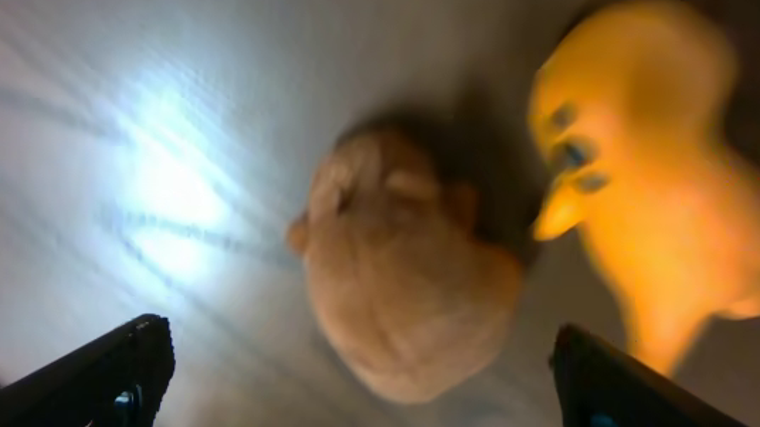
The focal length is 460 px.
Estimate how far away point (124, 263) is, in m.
0.26
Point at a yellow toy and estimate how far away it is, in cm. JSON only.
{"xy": [692, 239], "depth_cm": 17.9}
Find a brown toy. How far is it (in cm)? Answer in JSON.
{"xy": [414, 288], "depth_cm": 18.1}
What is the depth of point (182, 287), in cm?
26.3
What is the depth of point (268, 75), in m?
0.22
